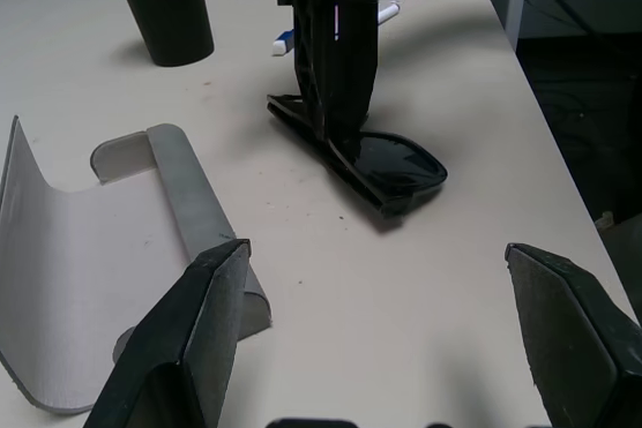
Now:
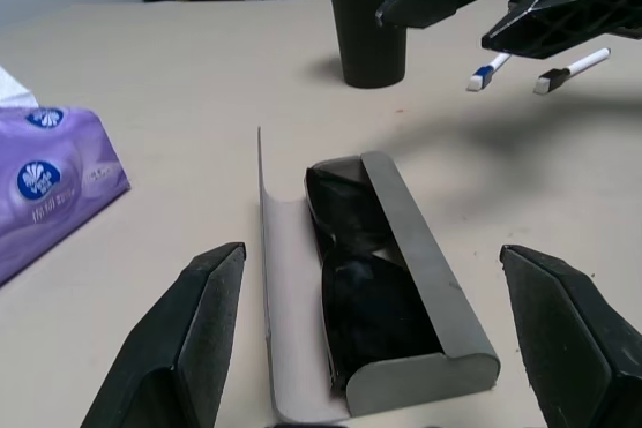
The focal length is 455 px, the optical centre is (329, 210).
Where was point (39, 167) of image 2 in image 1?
out of view
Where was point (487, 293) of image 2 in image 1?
[275, 240]
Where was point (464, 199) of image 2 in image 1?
[261, 157]
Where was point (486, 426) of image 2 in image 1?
[263, 363]
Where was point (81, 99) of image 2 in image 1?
out of view
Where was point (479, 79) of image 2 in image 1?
[282, 43]
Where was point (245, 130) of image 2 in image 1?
[37, 125]
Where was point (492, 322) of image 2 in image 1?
[277, 266]
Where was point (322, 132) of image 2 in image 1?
[124, 115]
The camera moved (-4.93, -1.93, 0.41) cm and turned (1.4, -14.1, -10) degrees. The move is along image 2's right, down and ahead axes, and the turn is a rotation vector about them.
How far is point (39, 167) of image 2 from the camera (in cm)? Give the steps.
Same point in image 1: out of view, so can't triangulate
Estimated depth ≈ 26.6 cm
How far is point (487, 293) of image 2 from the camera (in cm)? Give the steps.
Same point in image 1: (275, 240)
Lens distortion: small
Without the rotation = (275, 240) rotated by (-1.4, 14.1, 10) degrees = (382, 251)
Parallax in x = 382 − 487 = -105 px
Pixels from centre = 382 − 329 = 53 px
Depth = (focal length × move right − pixels from centre × move ahead) ÷ parallax = (455 × (-4.93) − 53 × 0.41) ÷ (-105) = (-2243.15 − 21.73) ÷ (-105) = -2264.88 ÷ (-105) = 21.6 cm
